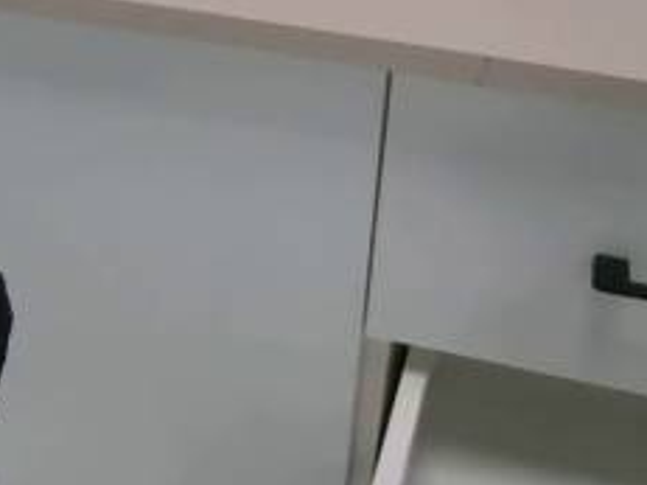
### Which one is more distant from the lens: the point at [525, 88] or the point at [68, 71]?
The point at [68, 71].

### closest to cam between the point at [443, 46] and the point at [141, 178]?
The point at [443, 46].

### How far away from the viewer does the point at [228, 68] sit in inches? A rough figure will do. Say it as you would aloud.
Twenty-one inches.

### In this picture, how far from the camera is the point at [382, 116] in inches? A rough figure will do. Say it as you would aloud.
Twenty-one inches.

### How much distance separates the camera from the point at [637, 57] in inches? A rough figure will do. Say it as you would aloud.
Nineteen inches.

